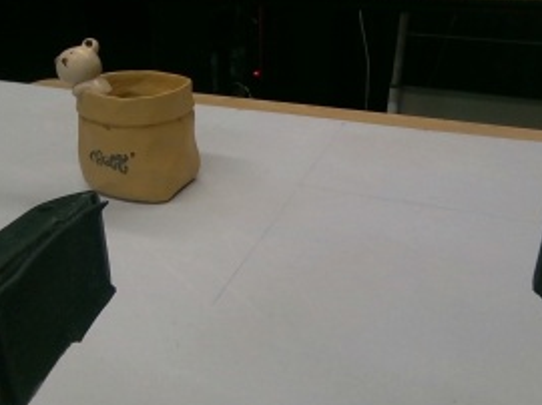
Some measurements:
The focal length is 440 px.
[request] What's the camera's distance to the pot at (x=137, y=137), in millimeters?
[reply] 280 millimetres
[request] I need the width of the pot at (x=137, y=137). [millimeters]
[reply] 77 millimetres
